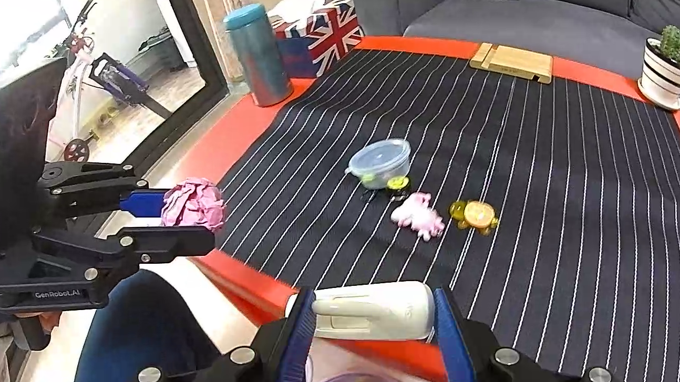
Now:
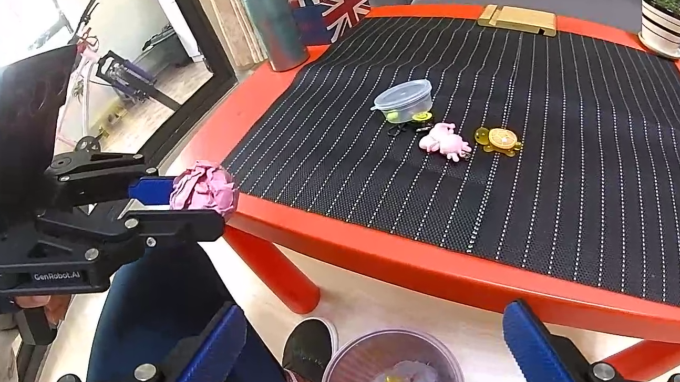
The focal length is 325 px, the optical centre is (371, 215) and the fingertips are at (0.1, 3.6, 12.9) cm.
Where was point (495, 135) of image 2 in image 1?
[471, 210]
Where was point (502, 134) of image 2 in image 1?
[478, 210]
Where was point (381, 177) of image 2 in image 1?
[349, 249]
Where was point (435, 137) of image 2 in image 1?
[408, 210]
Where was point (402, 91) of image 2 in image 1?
[379, 152]
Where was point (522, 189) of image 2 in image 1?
[491, 275]
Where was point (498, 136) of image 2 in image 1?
[474, 212]
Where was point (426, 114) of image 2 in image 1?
[402, 180]
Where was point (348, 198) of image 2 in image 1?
[314, 270]
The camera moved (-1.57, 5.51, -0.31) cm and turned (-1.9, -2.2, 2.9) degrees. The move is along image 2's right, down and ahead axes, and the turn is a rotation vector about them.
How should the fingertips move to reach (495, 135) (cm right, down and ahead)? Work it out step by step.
Match in image 1: (471, 210)
Lens distortion: too large to triangulate
Depth by eye ≈ 27.0 cm
Right of the camera ≈ 11.1 cm
Down from the camera ≈ -7.2 cm
Offset = (right, down, depth) - fingertips = (11.1, -7.2, 27.0) - (0.1, 3.6, 12.9) = (11.0, -10.8, 14.1) cm
Between the fingers? no
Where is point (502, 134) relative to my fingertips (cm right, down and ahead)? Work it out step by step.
Match in image 1: (478, 210)
Lens distortion: too large to triangulate
Depth by eye ≈ 26.8 cm
Right of the camera ≈ 11.7 cm
Down from the camera ≈ -7.3 cm
Offset = (right, down, depth) - fingertips = (11.7, -7.3, 26.8) - (0.1, 3.6, 12.9) = (11.6, -10.9, 13.9) cm
Between the fingers? no
